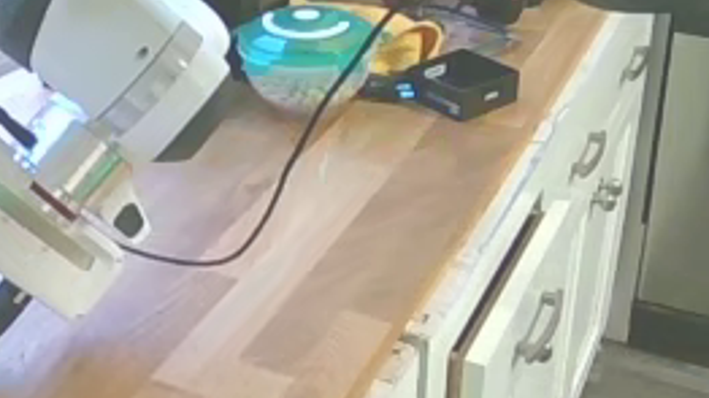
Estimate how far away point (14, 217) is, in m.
0.801
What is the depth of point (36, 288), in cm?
83.5
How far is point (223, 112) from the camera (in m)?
0.733
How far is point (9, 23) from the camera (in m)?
0.693
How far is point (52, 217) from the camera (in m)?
0.823
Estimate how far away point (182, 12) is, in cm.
78.7
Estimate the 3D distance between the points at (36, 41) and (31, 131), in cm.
12.0
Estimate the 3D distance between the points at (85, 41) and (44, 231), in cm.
19.1
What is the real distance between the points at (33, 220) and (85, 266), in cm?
6.5
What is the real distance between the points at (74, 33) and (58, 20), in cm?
1.4
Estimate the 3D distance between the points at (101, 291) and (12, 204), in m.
0.116
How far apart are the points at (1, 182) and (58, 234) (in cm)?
7.0
